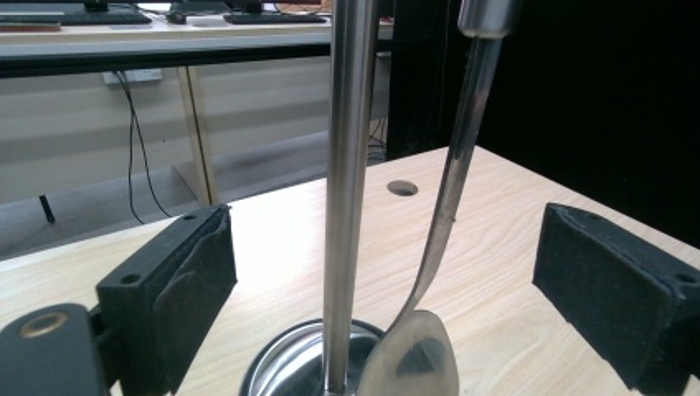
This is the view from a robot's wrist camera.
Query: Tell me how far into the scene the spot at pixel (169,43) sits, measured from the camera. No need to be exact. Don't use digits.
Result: One thousand one hundred twenty-five millimetres
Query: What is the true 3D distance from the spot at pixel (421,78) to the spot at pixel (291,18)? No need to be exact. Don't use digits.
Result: Six hundred twenty-three millimetres
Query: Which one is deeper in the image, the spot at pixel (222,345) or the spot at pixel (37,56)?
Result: The spot at pixel (37,56)
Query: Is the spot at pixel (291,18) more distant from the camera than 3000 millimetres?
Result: No
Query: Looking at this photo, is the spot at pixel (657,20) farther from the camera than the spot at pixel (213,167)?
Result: No
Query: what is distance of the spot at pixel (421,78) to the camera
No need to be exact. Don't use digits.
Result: One thousand three hundred eighty-six millimetres
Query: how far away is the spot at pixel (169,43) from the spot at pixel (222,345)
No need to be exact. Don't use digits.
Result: One thousand one hundred eighteen millimetres
